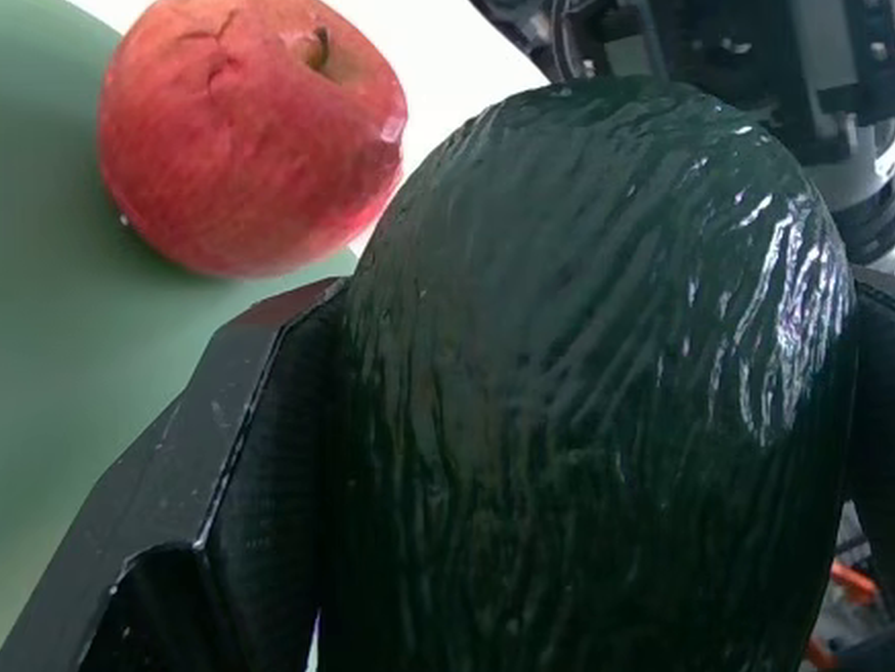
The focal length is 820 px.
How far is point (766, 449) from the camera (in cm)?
6.9
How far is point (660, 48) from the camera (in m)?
0.155
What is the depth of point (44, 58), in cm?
22.5
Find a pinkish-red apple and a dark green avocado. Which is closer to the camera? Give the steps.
Pinkish-red apple: at (250, 126), depth: about 18.0 cm
Dark green avocado: at (599, 390), depth: about 6.6 cm
Comparison: 6.6 < 18.0
Answer: dark green avocado
